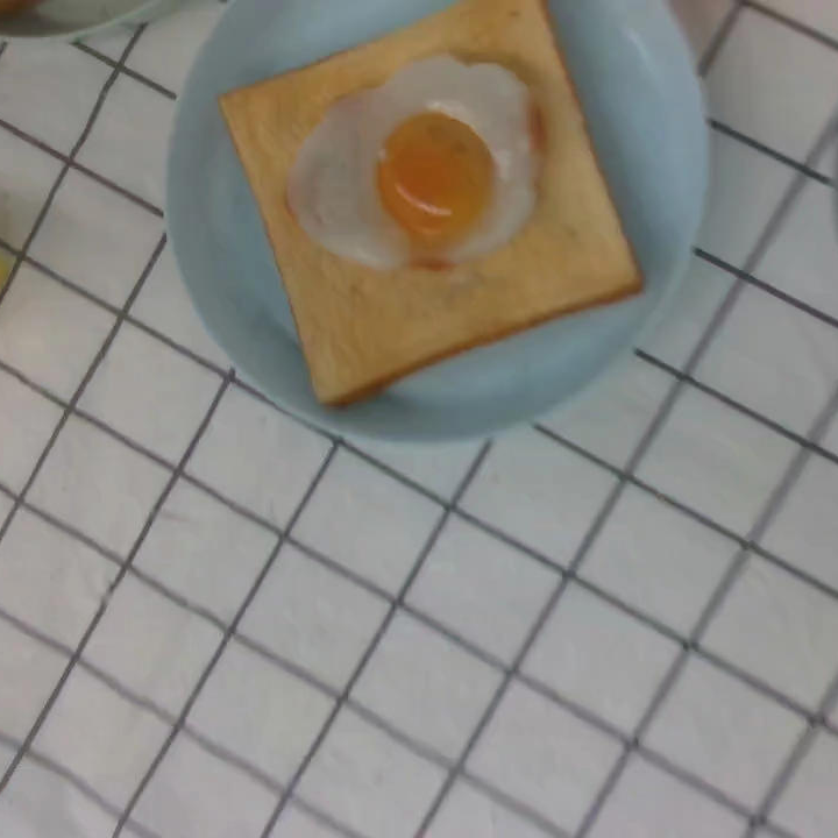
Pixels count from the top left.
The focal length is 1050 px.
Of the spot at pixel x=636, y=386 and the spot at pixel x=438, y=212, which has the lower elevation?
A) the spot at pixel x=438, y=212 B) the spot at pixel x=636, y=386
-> B
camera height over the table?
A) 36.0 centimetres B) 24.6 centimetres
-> A
